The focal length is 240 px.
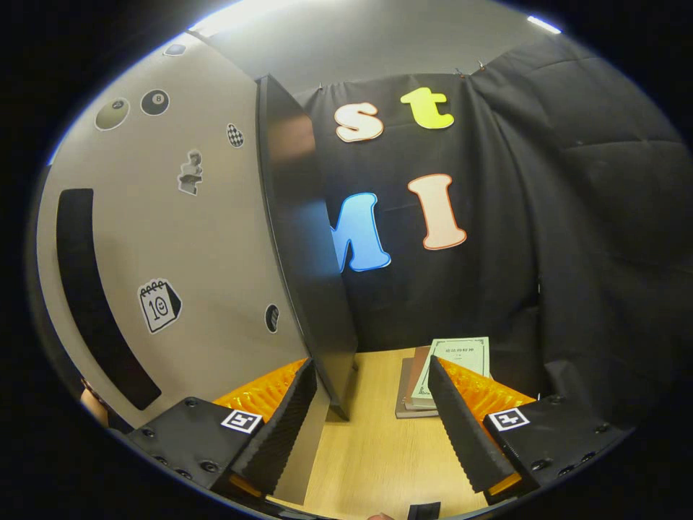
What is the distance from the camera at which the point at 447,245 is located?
29.97 inches

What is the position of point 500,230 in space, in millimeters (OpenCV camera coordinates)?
(537, -122, 676)

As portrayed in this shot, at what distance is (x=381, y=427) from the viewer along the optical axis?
41.7cm

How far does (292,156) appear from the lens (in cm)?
44.6

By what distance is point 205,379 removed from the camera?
0.528 feet

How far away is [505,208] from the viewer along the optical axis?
655 millimetres

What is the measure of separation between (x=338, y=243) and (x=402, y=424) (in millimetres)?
682

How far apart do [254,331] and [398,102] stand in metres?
1.044

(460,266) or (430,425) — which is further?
(460,266)

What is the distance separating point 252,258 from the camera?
0.965ft

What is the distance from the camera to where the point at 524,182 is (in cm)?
54.3

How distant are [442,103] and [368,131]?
0.363 m

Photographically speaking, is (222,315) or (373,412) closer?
(222,315)

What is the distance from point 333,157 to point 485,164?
1.888ft

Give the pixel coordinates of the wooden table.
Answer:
(377, 456)

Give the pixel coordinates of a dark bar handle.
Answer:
[92,289]

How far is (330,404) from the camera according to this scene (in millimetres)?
418

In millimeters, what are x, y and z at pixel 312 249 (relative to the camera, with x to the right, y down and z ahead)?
(-72, -25, 490)
